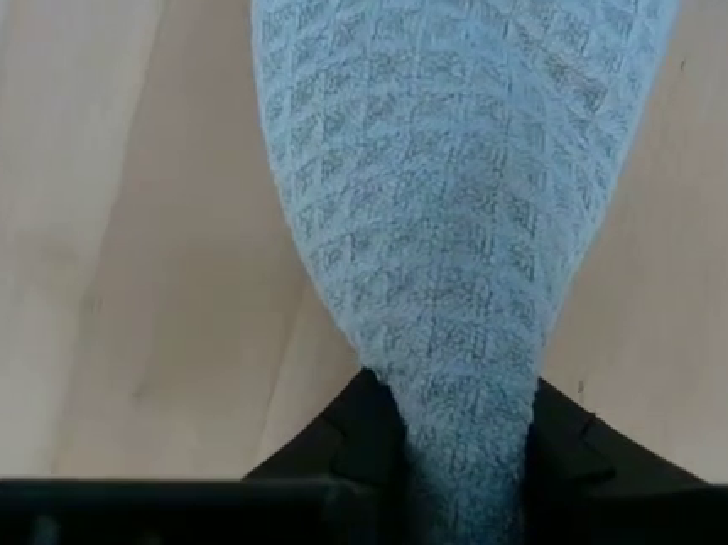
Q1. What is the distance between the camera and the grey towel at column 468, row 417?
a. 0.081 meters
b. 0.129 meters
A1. a

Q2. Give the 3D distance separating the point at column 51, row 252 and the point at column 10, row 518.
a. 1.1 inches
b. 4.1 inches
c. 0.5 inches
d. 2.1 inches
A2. b

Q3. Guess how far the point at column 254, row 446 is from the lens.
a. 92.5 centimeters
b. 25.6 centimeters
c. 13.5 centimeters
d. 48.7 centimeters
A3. c

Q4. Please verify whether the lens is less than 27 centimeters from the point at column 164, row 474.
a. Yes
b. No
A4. a

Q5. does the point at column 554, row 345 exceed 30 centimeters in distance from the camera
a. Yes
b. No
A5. b

